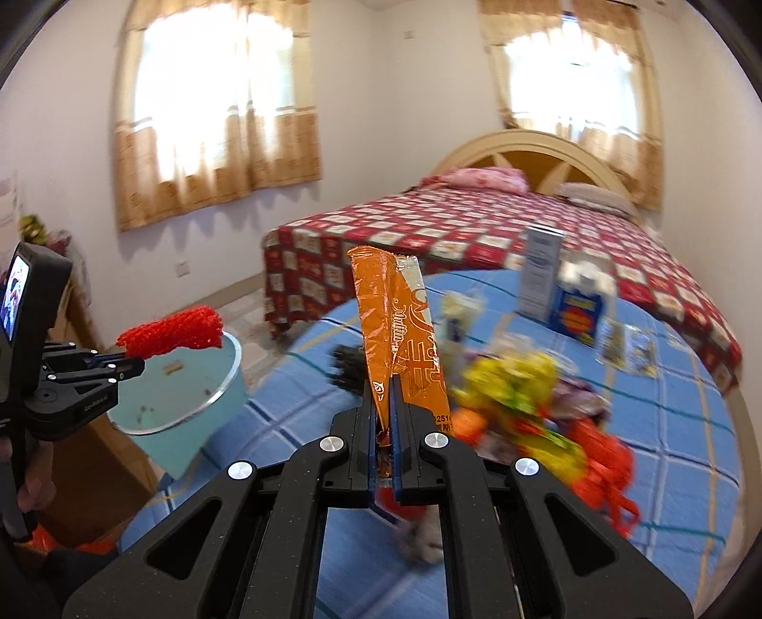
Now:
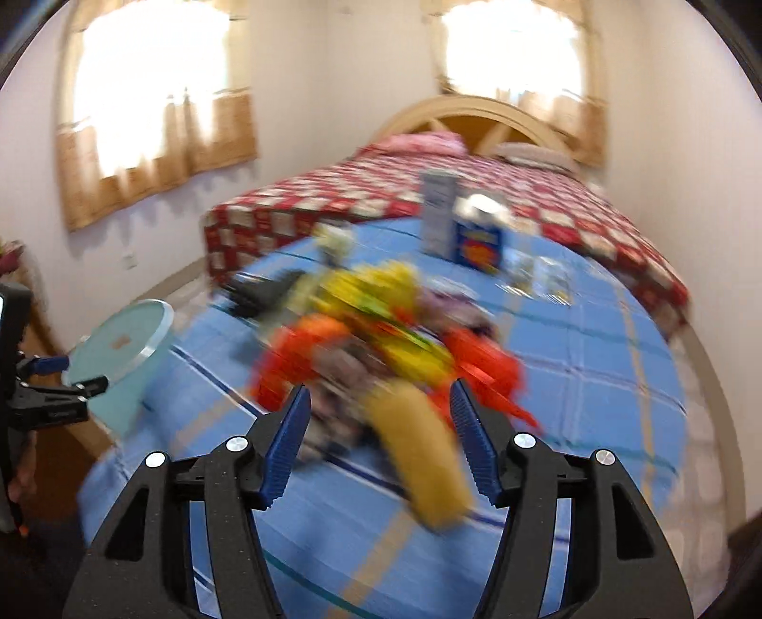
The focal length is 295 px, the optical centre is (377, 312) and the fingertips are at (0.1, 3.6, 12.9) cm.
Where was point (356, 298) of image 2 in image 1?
[499, 393]
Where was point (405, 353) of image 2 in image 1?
[542, 451]
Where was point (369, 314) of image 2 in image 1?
[514, 410]
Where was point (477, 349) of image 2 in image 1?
[602, 445]
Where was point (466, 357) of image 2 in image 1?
[593, 454]
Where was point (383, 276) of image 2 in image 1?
[525, 366]
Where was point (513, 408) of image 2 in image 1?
[623, 500]
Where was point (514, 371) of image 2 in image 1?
[628, 464]
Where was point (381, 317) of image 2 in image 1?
[525, 414]
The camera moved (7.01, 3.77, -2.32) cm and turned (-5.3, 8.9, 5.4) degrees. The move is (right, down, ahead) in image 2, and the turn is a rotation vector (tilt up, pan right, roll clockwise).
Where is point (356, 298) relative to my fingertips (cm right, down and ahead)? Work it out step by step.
Match in image 1: (499, 393)
Lens distortion: too large to triangulate
Depth by eye ≈ 21.2 cm
Right of the camera = (x - centre x) * depth / focal length = (356 - 377) * 21.2 / 295 = -1.5 cm
Down from the camera = (y - centre y) * depth / focal length = (298 - 312) * 21.2 / 295 = -1.0 cm
Offset = (right, down, depth) - fingertips = (-1.5, -1.0, 21.2) - (0.1, 3.6, 12.9) = (-1.6, -4.6, 8.3) cm
Between the fingers? no
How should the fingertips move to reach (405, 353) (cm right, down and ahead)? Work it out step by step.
Match in image 1: (542, 451)
Lens distortion: too large to triangulate
Depth by eye ≈ 20.0 cm
Right of the camera = (x - centre x) * depth / focal length = (405 - 377) * 20.0 / 295 = 1.9 cm
Down from the camera = (y - centre y) * depth / focal length = (353 - 312) * 20.0 / 295 = 2.8 cm
Offset = (right, down, depth) - fingertips = (1.9, 2.8, 20.0) - (0.1, 3.6, 12.9) = (1.8, -0.8, 7.1) cm
Between the fingers? no
